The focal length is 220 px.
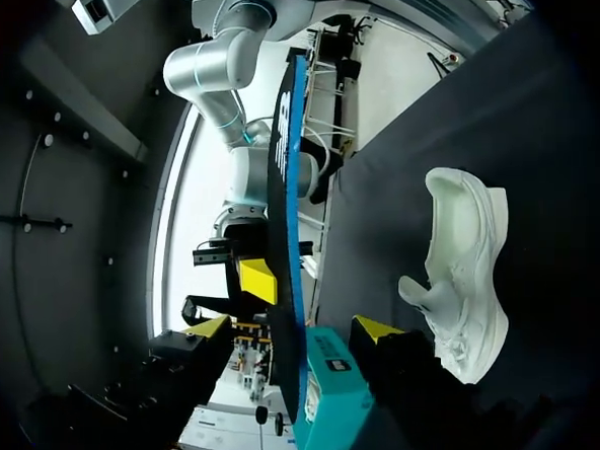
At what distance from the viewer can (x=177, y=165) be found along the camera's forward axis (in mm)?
2681

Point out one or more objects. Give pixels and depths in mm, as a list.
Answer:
- white shoe [467,283]: 159 mm

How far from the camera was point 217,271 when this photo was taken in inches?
116.89

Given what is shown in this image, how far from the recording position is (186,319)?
1.926 meters

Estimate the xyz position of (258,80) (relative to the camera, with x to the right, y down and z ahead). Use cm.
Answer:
(-73.4, -271.1, 328.9)

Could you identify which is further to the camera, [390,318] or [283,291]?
[390,318]

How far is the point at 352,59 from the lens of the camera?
306.3 centimetres

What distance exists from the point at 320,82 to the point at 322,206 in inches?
99.53

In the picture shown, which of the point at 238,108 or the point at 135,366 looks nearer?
the point at 238,108

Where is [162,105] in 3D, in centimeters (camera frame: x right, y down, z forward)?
(-225.4, -203.8, 262.4)

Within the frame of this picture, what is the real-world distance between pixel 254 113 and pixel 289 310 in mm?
3761

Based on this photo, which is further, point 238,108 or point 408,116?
point 238,108

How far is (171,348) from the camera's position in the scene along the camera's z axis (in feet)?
0.196

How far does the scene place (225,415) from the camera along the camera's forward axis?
2070 mm

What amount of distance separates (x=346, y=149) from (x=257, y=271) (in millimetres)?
3240

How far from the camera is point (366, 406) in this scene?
339mm

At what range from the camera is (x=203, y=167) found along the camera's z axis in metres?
3.061

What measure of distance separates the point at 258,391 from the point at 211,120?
11.444ft
